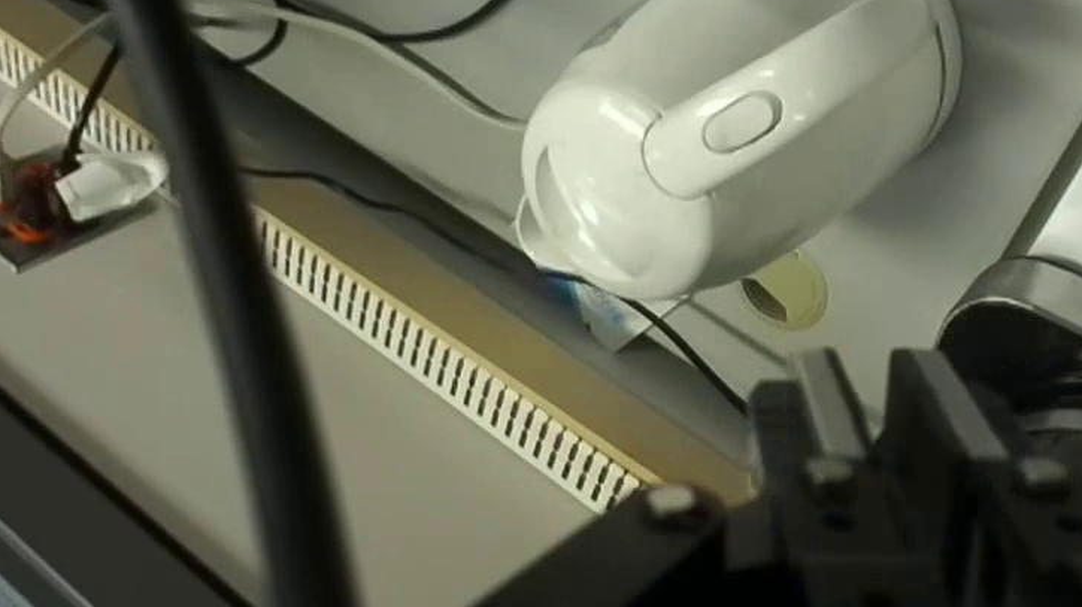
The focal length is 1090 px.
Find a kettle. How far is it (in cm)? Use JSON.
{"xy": [742, 108], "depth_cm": 43.0}
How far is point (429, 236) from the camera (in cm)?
88.5
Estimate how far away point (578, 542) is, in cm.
11.4
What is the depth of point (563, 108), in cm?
47.7
